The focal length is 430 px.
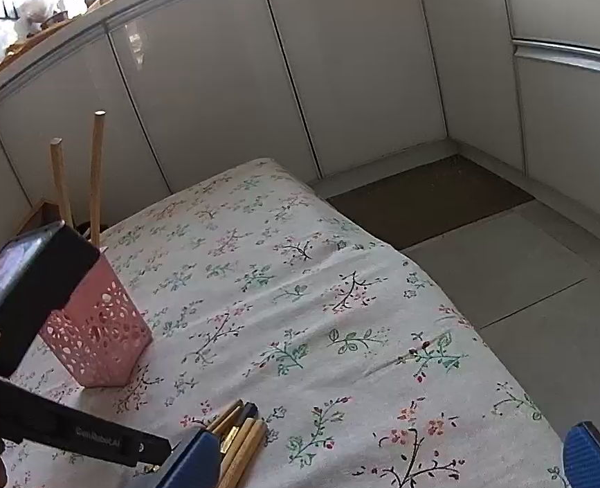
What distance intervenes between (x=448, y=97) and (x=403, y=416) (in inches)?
43.70

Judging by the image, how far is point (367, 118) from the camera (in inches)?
45.91

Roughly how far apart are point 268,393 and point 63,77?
3.479 ft

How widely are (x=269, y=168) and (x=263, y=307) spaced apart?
1.175 feet

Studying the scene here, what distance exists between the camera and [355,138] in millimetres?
1186

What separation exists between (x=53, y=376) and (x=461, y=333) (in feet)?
1.39

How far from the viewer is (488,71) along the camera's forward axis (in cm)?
87.4

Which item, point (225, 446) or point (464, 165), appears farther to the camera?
point (464, 165)

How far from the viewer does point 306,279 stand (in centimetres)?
37.7

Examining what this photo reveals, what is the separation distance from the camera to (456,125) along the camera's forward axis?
1.15 meters

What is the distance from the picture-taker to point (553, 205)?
2.828ft

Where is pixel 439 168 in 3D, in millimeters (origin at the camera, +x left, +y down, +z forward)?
(-409, -236, 1228)

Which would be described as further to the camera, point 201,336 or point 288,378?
point 201,336

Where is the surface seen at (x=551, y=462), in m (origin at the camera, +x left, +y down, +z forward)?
(-0.119, 0.104, 0.159)

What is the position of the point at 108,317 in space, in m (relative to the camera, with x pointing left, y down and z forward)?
(0.173, 0.057, 0.350)

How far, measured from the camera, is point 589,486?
71 mm

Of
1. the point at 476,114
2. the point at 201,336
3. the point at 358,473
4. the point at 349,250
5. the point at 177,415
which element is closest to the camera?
the point at 358,473

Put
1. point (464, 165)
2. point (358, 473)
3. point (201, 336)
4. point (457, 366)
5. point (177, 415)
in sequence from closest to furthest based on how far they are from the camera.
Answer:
point (358, 473) < point (457, 366) < point (177, 415) < point (201, 336) < point (464, 165)

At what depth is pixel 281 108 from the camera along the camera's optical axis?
3.640 ft

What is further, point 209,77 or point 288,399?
point 209,77

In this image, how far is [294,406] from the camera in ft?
0.85

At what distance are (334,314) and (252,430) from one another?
0.11 m

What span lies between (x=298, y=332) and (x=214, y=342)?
79mm
